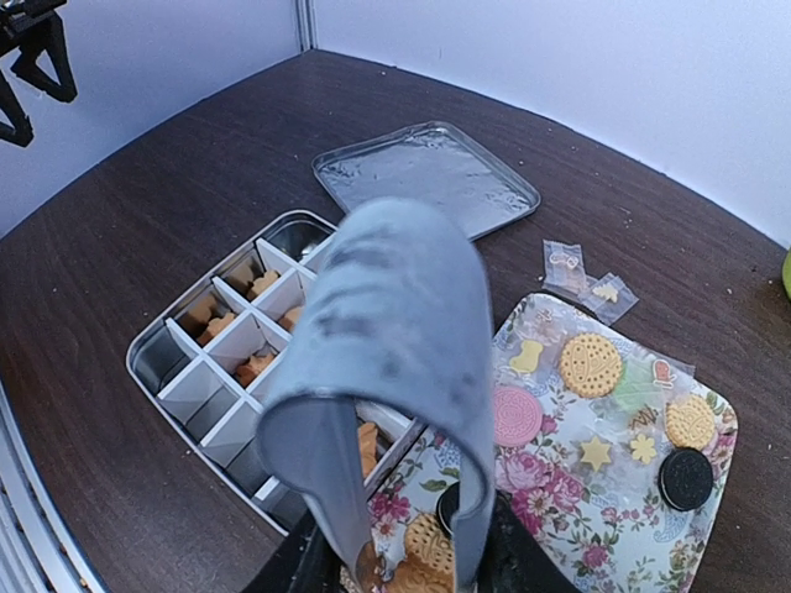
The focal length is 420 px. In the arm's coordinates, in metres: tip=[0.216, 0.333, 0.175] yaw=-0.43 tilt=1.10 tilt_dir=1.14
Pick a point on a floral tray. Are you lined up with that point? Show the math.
Floral tray: pixel (606, 525)
Spot straight below the gripper: (408, 517)
Offset right in the image ≈ 0.129 m
Offset up in the image ≈ 0.007 m
Image right, in the arm's axes = (cos(yaw), sin(yaw)) = (cos(-0.43), sin(-0.43)) = (0.909, -0.417)
Image up, in the arm's axes = (-sin(yaw), cos(yaw)) = (0.417, 0.909)
Move = offset right × image right + offset up × image up = 0.129 × (0.909, -0.417) + 0.007 × (0.417, 0.909) = (0.120, -0.047) m
New position = tip + move = (0.216, 0.333) + (0.120, -0.047) = (0.336, 0.286) m
Length of the move = √(0.120² + (-0.047)²) = 0.129 m
Lined up (within 0.02 m)? 0.129 ≥ 0.02, so no
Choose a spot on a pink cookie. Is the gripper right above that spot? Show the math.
Pink cookie: pixel (517, 408)
Spot straight below the gripper: (408, 517)
Offset right in the image ≈ 0.076 m
Offset up in the image ≈ 0.096 m
Image right, in the arm's axes = (cos(yaw), sin(yaw)) = (cos(-0.43), sin(-0.43)) = (0.909, -0.417)
Image up, in the arm's axes = (-sin(yaw), cos(yaw)) = (0.417, 0.909)
Move = offset right × image right + offset up × image up = 0.076 × (0.909, -0.417) + 0.096 × (0.417, 0.909) = (0.109, 0.056) m
New position = tip + move = (0.216, 0.333) + (0.109, 0.056) = (0.325, 0.389) m
Length of the move = √(0.109² + 0.056²) = 0.123 m
Lined up (within 0.02 m)? 0.123 ≥ 0.02, so no
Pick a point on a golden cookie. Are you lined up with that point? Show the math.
Golden cookie: pixel (690, 426)
Spot straight below the gripper: (408, 517)
Offset right in the image ≈ 0.211 m
Offset up in the image ≈ 0.065 m
Image right, in the arm's axes = (cos(yaw), sin(yaw)) = (cos(-0.43), sin(-0.43)) = (0.909, -0.417)
Image up, in the arm's axes = (-sin(yaw), cos(yaw)) = (0.417, 0.909)
Move = offset right × image right + offset up × image up = 0.211 × (0.909, -0.417) + 0.065 × (0.417, 0.909) = (0.219, -0.029) m
New position = tip + move = (0.216, 0.333) + (0.219, -0.029) = (0.435, 0.304) m
Length of the move = √(0.219² + (-0.029)²) = 0.221 m
Lined up (within 0.02 m)? 0.221 ≥ 0.02, so no
